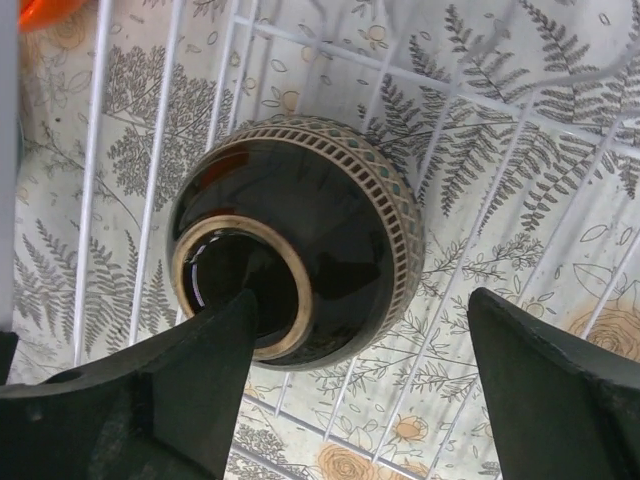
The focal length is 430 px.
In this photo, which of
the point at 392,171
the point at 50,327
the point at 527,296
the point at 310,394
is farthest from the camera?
the point at 50,327

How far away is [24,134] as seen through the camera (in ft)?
0.949

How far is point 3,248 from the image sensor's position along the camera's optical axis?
15.1 centimetres

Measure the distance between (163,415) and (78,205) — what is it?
0.807 feet

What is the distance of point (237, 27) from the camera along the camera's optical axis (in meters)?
0.219

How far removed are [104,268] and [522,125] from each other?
10.47 inches

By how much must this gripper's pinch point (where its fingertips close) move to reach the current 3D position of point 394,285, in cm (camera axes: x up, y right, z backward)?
(0.3, 1.3, -1.0)

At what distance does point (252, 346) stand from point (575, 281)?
0.151 meters

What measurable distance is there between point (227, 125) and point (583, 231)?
0.185 metres

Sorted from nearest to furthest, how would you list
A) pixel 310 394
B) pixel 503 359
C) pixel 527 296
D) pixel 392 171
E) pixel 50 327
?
pixel 503 359 → pixel 392 171 → pixel 527 296 → pixel 310 394 → pixel 50 327

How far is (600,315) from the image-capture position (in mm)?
192

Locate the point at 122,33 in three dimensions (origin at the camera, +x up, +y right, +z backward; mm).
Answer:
(111, -105, -244)

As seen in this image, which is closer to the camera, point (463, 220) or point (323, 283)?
point (323, 283)

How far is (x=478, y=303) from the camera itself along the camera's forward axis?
13.2cm

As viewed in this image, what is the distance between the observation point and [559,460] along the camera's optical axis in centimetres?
7.5

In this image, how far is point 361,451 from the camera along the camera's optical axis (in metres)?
0.265

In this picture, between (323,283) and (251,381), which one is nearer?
(323,283)

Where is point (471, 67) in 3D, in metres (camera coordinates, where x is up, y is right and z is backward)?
(0.076, 0.067, -0.185)

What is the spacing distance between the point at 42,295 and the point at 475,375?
300 millimetres

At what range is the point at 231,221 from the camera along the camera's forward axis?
5.78 inches

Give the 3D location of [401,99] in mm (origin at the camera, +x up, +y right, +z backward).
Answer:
(66, 38, -200)

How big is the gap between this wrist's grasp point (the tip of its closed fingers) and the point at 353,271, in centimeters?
1.0

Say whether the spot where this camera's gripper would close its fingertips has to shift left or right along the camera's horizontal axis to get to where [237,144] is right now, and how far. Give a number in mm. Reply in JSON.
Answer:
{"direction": "left", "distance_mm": 45}

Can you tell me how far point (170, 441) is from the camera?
8.7 cm

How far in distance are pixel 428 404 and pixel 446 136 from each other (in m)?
0.147

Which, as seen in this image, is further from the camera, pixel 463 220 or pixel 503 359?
pixel 463 220

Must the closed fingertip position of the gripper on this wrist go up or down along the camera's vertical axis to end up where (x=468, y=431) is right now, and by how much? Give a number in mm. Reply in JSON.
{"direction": "down", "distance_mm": 88}
